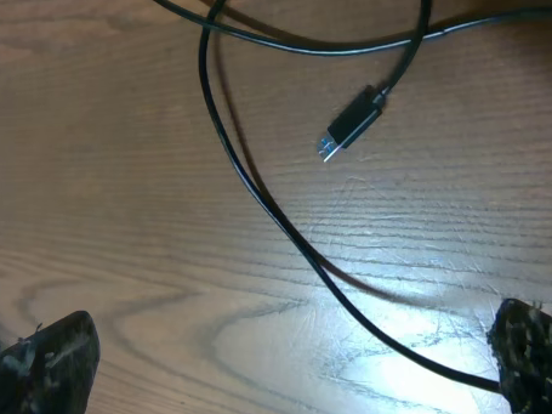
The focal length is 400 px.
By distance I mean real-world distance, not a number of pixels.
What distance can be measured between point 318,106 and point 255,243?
93 millimetres

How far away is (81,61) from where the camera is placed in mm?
279

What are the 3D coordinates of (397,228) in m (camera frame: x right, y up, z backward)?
(0.065, -0.012, -0.211)

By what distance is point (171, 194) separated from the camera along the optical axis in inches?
10.65

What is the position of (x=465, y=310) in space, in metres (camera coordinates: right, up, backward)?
(0.100, -0.054, -0.205)

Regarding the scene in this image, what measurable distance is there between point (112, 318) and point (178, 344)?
0.067 meters

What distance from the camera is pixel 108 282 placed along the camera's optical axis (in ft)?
1.037

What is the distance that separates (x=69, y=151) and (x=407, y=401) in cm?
29.2

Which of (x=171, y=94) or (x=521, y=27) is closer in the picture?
(x=521, y=27)

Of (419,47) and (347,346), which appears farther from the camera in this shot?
(347,346)

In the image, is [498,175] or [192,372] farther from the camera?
[192,372]

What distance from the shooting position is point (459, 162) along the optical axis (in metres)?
0.191

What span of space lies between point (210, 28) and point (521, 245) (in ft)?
0.667

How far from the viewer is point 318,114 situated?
0.708ft

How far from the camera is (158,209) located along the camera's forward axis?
0.913ft

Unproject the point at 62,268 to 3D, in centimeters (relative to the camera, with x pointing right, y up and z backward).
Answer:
(-18.2, -5.3, -33.7)

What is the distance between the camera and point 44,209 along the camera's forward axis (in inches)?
13.03

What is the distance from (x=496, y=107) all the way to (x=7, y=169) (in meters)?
0.369

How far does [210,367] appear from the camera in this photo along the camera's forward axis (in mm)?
290

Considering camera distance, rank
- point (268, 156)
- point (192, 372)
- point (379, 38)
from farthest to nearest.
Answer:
point (192, 372) > point (268, 156) > point (379, 38)

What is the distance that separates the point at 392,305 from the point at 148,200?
0.177 m

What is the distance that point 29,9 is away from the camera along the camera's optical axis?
290 mm

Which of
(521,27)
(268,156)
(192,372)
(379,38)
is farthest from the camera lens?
(192,372)
